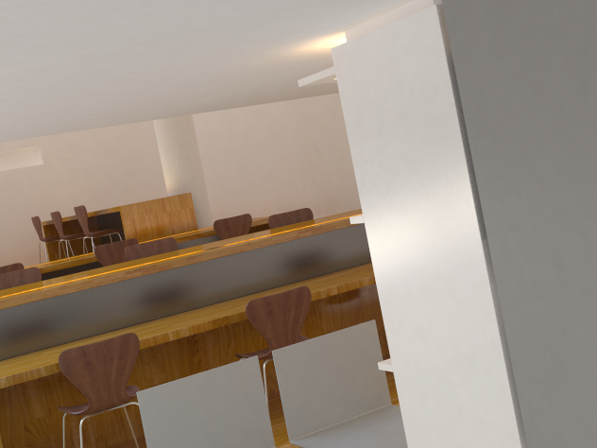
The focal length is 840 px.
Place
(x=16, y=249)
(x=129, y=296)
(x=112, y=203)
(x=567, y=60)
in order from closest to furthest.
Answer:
1. (x=567, y=60)
2. (x=129, y=296)
3. (x=16, y=249)
4. (x=112, y=203)

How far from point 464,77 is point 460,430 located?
2.28ft

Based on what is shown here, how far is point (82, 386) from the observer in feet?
12.4

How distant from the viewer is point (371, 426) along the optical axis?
3.02 meters

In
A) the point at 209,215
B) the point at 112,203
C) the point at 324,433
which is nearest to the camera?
the point at 324,433

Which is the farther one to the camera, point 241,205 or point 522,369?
point 241,205

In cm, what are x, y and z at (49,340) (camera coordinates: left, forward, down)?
(135, 449, 63)

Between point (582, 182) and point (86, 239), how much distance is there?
33.4 feet

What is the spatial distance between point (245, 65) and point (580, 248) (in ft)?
3.13

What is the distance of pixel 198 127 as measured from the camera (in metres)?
12.0

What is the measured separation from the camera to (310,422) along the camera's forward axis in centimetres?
306

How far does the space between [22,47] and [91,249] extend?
32.8 feet

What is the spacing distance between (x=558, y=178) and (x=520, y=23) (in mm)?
255

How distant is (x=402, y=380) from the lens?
182cm

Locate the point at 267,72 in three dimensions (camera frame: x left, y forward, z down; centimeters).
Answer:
(8, 220, -40)

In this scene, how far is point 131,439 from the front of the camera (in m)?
4.65

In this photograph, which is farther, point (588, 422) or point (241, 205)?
point (241, 205)

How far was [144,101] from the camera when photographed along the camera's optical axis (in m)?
2.30

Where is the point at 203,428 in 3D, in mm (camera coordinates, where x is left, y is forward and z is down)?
(322, 2849, 692)

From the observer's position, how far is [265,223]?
7.91 m

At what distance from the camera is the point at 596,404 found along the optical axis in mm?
1386

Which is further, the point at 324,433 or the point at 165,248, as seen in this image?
the point at 165,248

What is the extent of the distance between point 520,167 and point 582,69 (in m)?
0.21
